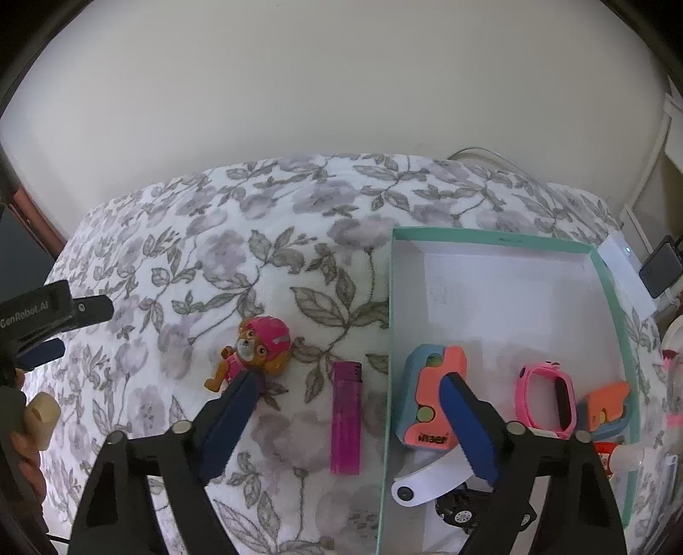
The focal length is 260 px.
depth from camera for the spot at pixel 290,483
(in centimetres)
It's 15.1 cm away.

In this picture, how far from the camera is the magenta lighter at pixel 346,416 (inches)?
6.5 in or so.

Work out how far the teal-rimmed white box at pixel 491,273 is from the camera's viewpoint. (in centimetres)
The camera is 21.1 cm from the teal-rimmed white box at pixel 491,273.

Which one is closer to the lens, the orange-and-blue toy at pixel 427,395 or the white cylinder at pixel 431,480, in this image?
the white cylinder

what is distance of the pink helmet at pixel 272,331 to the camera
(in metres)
The camera is 0.176 m from the pink helmet at pixel 272,331.

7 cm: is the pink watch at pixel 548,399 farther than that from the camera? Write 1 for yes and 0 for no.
1

